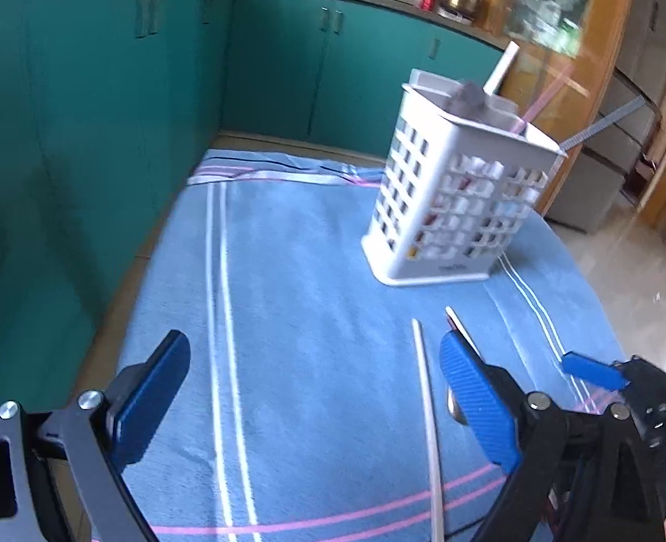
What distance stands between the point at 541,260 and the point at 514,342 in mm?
165

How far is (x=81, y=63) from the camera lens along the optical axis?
345 mm

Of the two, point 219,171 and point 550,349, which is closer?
point 550,349

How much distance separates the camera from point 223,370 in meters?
0.20

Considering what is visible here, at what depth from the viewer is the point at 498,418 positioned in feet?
0.24

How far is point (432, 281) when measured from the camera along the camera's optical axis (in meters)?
0.30

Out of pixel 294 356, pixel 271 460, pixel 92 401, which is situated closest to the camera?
pixel 92 401

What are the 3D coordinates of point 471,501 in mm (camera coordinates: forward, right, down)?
(168, 95, 158)

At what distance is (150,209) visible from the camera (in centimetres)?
83.1

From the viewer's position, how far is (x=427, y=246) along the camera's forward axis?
0.27 metres

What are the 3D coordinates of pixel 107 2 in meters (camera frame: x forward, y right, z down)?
(0.328, -0.400, -0.469)

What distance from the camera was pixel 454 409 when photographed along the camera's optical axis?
21.7cm

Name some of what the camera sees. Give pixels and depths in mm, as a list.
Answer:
- white chopstick (429, 430): 202 mm

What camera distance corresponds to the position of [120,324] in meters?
0.67

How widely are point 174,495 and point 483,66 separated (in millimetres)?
1685

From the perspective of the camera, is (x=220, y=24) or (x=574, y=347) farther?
(x=220, y=24)

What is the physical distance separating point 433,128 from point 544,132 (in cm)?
120.0

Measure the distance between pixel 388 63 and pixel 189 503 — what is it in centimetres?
151.8
